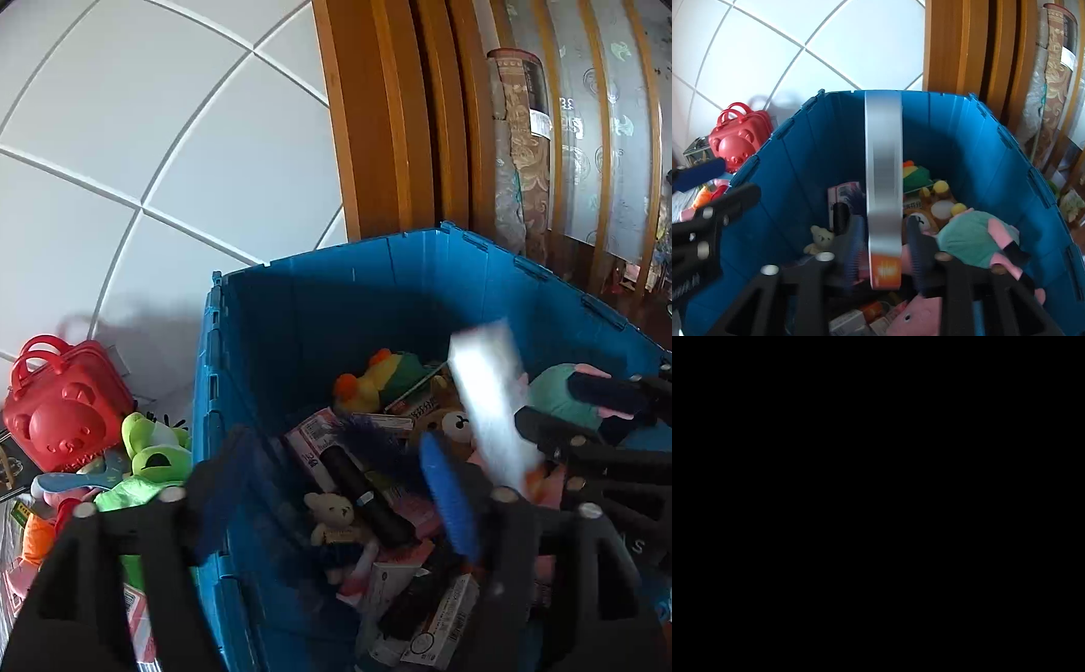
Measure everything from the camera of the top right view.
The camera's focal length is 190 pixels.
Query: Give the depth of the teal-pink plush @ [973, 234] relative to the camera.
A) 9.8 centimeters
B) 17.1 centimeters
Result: B
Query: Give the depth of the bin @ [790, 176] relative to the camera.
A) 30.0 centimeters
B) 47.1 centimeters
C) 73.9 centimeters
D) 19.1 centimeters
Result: A
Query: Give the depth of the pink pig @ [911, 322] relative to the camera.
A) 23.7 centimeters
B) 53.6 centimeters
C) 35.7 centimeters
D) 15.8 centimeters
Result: D
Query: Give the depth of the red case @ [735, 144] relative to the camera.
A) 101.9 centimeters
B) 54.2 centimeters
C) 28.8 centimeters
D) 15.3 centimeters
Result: B
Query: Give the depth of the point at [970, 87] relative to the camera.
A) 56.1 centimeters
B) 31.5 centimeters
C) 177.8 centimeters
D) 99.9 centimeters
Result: A
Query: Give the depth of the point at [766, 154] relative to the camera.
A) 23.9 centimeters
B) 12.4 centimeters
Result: A
